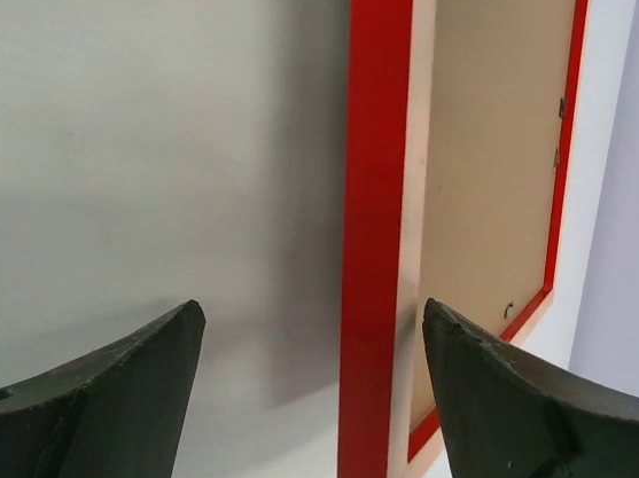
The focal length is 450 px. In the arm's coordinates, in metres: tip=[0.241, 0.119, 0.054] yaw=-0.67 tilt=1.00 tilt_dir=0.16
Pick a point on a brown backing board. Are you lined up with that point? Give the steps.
Brown backing board: at (503, 26)
Where the gripper would land if lowered straight down: (238, 290)
Offset right in the image: about 0.163 m
Offset up in the image: about 0.125 m
Image right, in the arm's axes = (cos(yaw), sin(yaw)) = (cos(-0.67), sin(-0.67)) = (0.784, -0.621)
Image up, in the arm's axes = (-sin(yaw), cos(yaw)) = (0.621, 0.784)
Move = offset right * image right + offset up * image up = 0.163 * (0.784, -0.621) + 0.125 * (0.621, 0.784) = (0.205, -0.003) m
Target = tip + move = (0.241, 0.119) + (0.205, -0.003) = (0.446, 0.116) m
Length of the move = sqrt(0.205^2 + (-0.003)^2) = 0.205 m
Lined up (within 0.02 m)? 0.205 >= 0.02, so no
